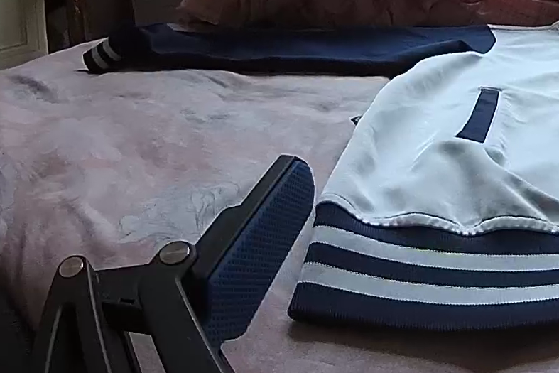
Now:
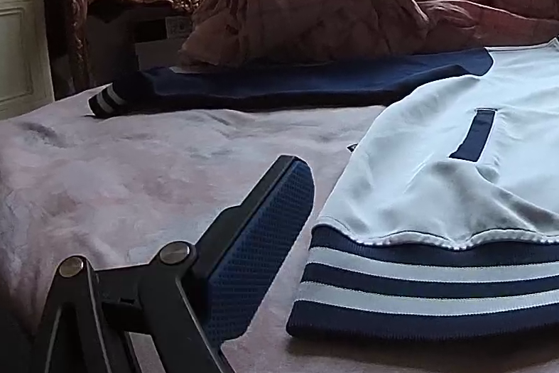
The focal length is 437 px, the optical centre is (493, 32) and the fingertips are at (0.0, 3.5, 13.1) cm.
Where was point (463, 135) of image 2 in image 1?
[468, 114]
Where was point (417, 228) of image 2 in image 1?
[425, 210]
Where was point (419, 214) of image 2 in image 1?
[426, 195]
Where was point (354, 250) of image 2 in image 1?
[359, 230]
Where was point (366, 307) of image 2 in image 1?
[373, 292]
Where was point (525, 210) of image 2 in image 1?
[536, 198]
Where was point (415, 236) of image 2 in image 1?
[423, 219]
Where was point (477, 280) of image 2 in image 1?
[487, 269]
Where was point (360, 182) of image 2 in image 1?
[364, 157]
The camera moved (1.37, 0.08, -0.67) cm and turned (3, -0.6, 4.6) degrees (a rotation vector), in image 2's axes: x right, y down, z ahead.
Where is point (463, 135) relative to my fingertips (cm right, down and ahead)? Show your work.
Match in image 1: (468, 114)
Lens distortion: small
Without the rotation = (468, 114) rotated by (-3, 0.6, -4.6) degrees = (480, 139)
Disparity in x = 480 − 463 = 17 px
Pixels from centre = 480 − 493 = -13 px
Depth = (focal length × move right − pixels from centre × move ahead) / disparity = (437 × 1.37 − (-13) × (-0.67)) / 17 = (598.69 − 8.71) / 17 = 589.98 / 17 = 34.7 cm
Right of the camera ≈ -2.5 cm
Down from the camera ≈ 8.3 cm
Offset = (right, down, depth) − fingertips = (-2.5, 8.3, 34.7) − (0.0, 3.5, 13.1) = (-2.5, 4.8, 21.6) cm
Between the fingers? no
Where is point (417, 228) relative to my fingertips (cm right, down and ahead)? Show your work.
Match in image 1: (425, 210)
Lens distortion: too large to triangulate
Estimated depth ≈ 19.1 cm
Right of the camera ≈ -3.6 cm
Down from the camera ≈ 9.3 cm
Offset = (right, down, depth) − fingertips = (-3.6, 9.3, 19.1) − (0.0, 3.5, 13.1) = (-3.6, 5.8, 6.0) cm
Between the fingers? no
